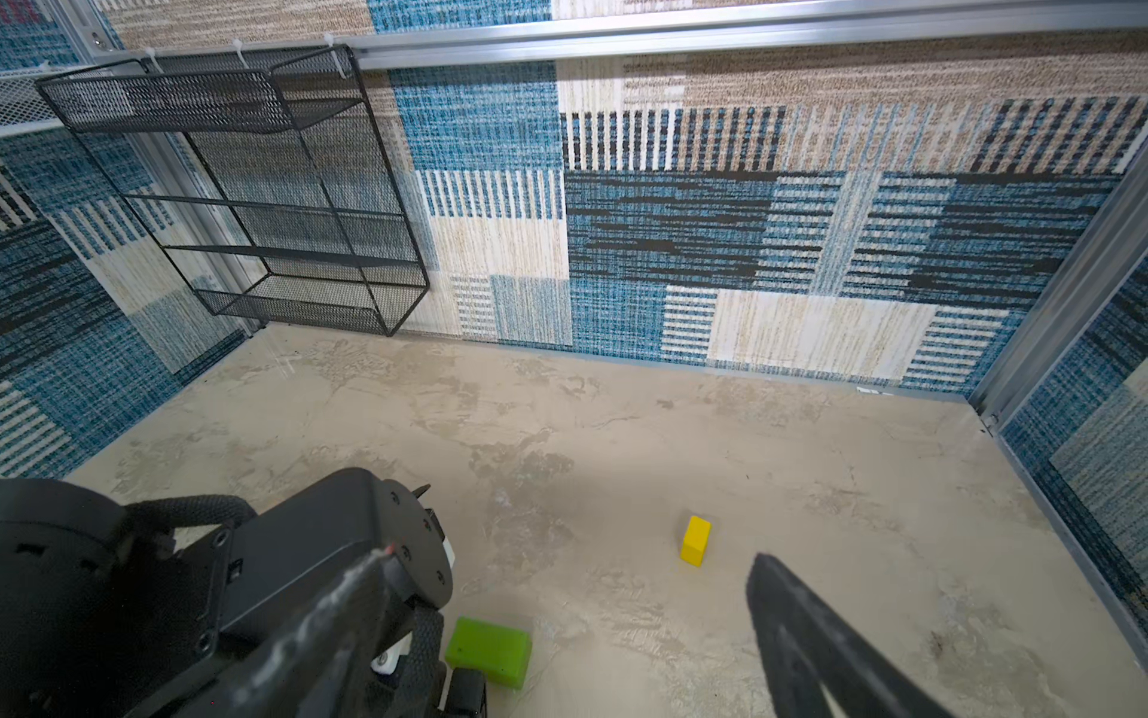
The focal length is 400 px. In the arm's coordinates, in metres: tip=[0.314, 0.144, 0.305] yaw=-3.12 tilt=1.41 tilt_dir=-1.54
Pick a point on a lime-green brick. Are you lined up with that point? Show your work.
Lime-green brick: at (492, 649)
Spot straight below the gripper: below the image
Gap right in the image: about -0.076 m
Gap up in the image: about 0.084 m
Image right, in the arm's axes = (cos(yaw), sin(yaw)) = (cos(-3.12), sin(-3.12)) = (-1.000, -0.022)
Image up, in the arm's axes = (-sin(yaw), cos(yaw)) = (0.022, -1.000)
Move = gap right * image right + gap up * image up = -0.076 * (-1.000, -0.022) + 0.084 * (0.022, -1.000) = (0.078, -0.082) m
New position = tip + move = (0.314, 0.144) + (0.078, -0.082) = (0.392, 0.062) m
Distance to move = sqrt(0.078^2 + (-0.082)^2) = 0.113 m
Lined up (within 0.02 m)? 0.113 >= 0.02, so no
